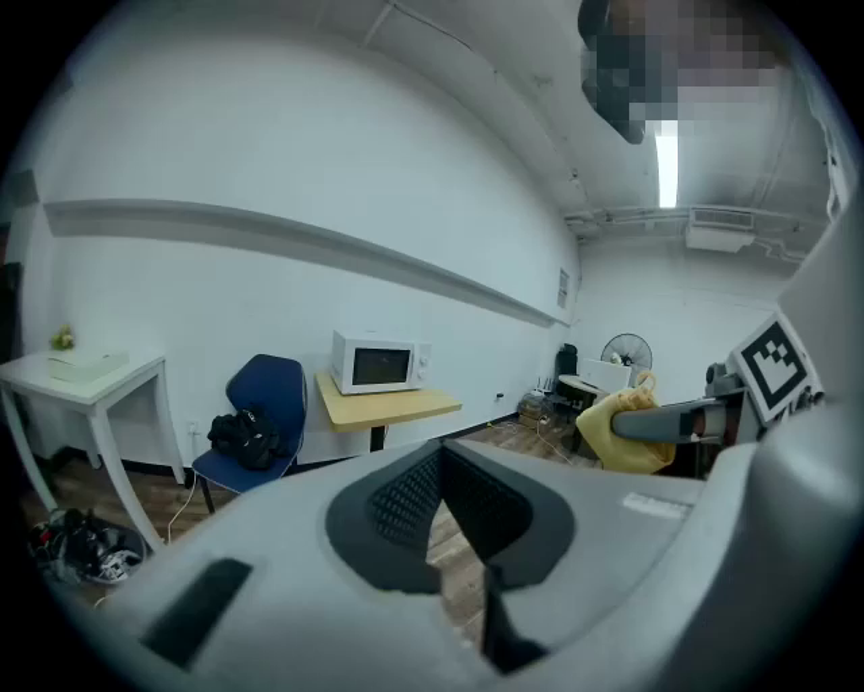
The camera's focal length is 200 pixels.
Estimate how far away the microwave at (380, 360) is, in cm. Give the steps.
True size ≈ 24.8 cm
Opposite edges: (379, 391), (381, 338)
Apparent size = √((381 - 379)² + (391 - 338)²) = 53 px
Distance = focal length × true size / apparent size = 200 × 24.8 / 53 = 93.6 cm
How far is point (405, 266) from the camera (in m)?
1.33
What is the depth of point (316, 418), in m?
1.11
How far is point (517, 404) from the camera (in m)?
2.63
